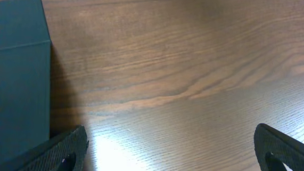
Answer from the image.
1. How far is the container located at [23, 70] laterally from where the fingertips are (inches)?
left by 8.7 inches
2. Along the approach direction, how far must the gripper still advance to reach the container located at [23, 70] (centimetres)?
16.7 centimetres
